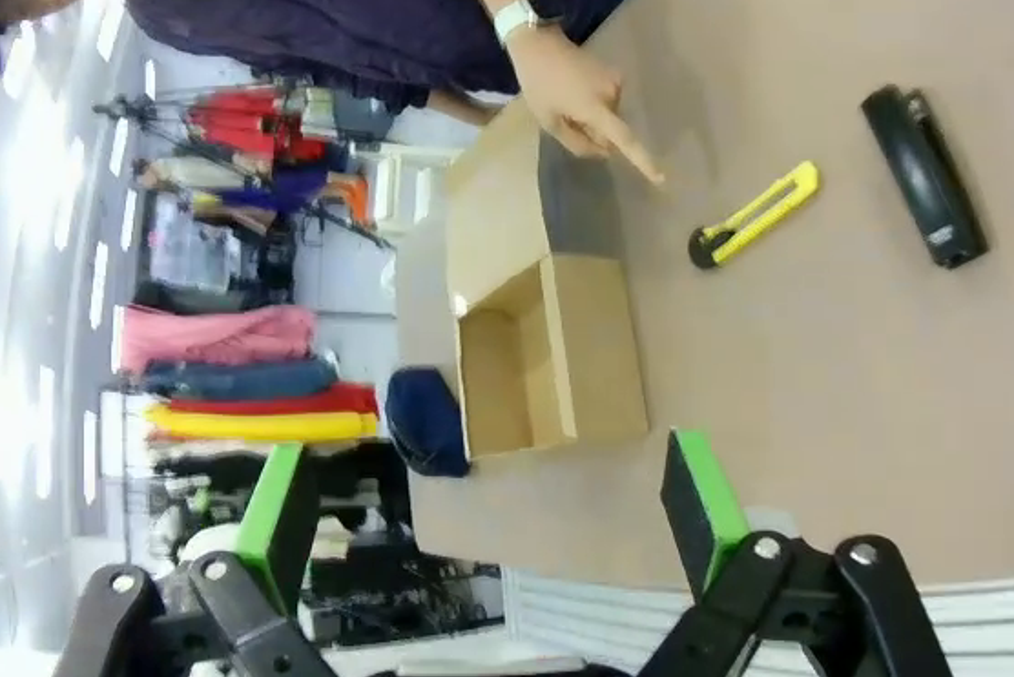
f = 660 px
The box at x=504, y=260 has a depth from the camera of 72 cm.
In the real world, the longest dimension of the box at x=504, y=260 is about 40 cm.
